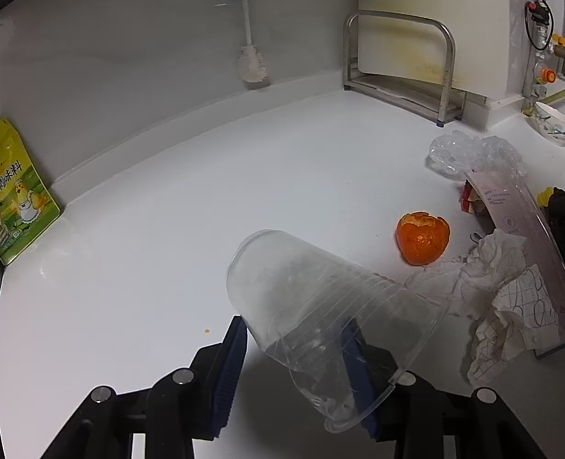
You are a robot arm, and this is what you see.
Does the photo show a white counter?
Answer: Yep.
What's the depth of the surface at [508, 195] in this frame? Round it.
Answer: 0.19 meters.
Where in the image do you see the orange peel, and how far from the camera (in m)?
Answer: [422, 238], 0.18 meters
